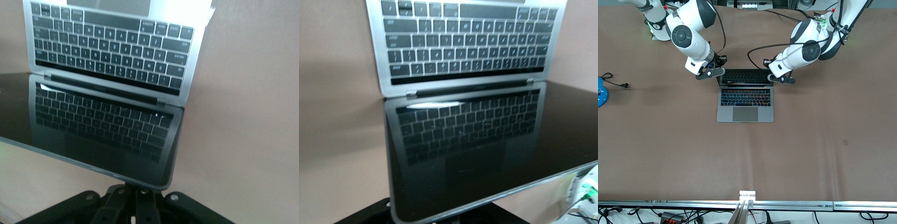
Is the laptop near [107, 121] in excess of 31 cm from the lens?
no
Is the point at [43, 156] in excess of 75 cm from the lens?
no
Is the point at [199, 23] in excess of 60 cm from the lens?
no
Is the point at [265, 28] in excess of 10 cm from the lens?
yes
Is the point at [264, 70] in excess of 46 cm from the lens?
no
